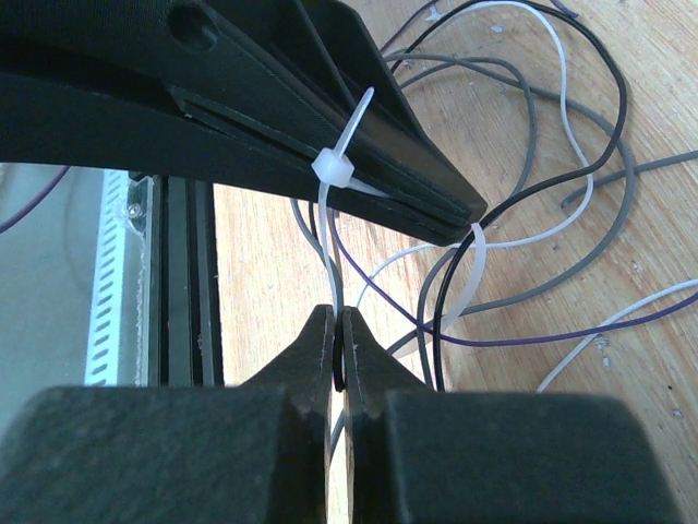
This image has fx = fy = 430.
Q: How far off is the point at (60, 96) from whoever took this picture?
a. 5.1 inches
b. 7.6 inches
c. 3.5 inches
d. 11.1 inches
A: c
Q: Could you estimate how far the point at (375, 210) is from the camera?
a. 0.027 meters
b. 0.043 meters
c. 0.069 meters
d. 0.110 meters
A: d
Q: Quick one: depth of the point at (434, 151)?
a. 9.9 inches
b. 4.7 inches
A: b
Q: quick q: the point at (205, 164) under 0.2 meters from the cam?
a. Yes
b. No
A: a
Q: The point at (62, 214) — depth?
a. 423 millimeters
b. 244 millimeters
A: a
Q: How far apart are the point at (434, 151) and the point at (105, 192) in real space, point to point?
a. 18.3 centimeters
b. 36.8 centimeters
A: b
